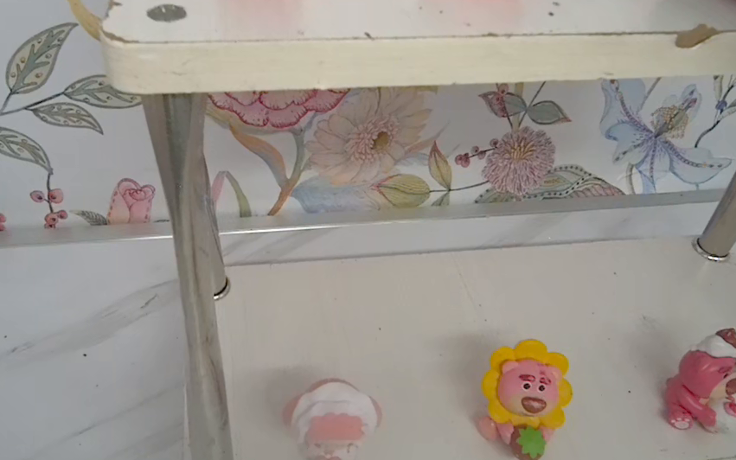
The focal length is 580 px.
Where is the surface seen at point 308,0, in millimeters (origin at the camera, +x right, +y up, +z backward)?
(-20, 71, -187)

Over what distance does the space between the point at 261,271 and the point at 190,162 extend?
30.2 centimetres

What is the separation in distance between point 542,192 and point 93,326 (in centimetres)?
54.3

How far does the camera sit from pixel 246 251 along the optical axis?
613 millimetres

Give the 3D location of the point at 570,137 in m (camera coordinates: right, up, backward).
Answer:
(0.235, 0.105, -0.719)

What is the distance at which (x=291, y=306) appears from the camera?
465 mm

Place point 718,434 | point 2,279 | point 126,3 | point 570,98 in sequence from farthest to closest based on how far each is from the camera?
1. point 570,98
2. point 2,279
3. point 718,434
4. point 126,3

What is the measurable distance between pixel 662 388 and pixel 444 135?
0.323 m

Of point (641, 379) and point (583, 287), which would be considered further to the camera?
point (583, 287)

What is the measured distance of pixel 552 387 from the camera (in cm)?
38.4

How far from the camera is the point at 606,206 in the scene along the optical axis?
762mm

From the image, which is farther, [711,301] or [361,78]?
[711,301]

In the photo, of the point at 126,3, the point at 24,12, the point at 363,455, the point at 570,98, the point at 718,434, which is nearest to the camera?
the point at 126,3

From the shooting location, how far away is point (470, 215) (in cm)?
71.4

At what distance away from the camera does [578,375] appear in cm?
45.5

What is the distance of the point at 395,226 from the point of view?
26.45 inches

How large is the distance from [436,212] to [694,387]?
0.348m

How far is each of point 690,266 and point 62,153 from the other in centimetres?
60.7

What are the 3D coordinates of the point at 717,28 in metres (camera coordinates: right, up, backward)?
(0.111, 0.061, -0.200)

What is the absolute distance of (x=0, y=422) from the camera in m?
0.428

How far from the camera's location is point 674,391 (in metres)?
0.433

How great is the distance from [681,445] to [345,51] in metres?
0.382

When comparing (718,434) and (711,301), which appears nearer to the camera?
(718,434)
